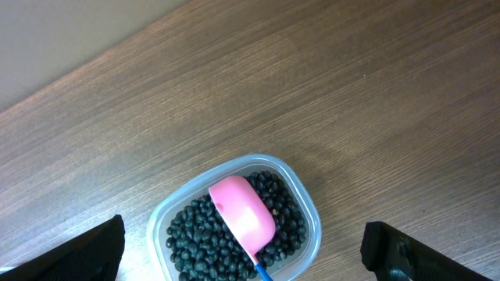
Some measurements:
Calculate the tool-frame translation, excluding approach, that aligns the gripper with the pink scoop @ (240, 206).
0.3 inches left and 2.7 inches down
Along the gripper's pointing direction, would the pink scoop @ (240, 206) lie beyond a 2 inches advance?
Yes
